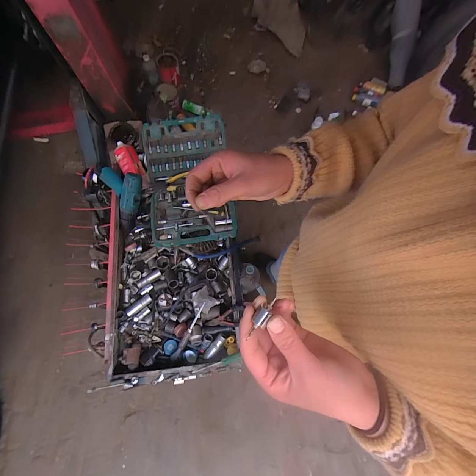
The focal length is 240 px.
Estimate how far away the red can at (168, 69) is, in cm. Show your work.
Edges: (170, 52), (174, 86)
Actual size ~ 21.4 cm
Size in the image = sqrt((174 - 170)**2 + (86 - 52)**2) = 34 px
Depth = focal length * actual size / size in the image = 240 * 21.4 / 34 = 151.1 cm
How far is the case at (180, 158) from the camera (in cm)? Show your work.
Edges: (181, 119), (196, 243)
Actual size ~ 36.9 cm
Size in the image = sqrt((196 - 181)**2 + (243 - 119)**2) = 125 px
Depth = focal length * actual size / size in the image = 240 * 36.9 / 125 = 70.8 cm
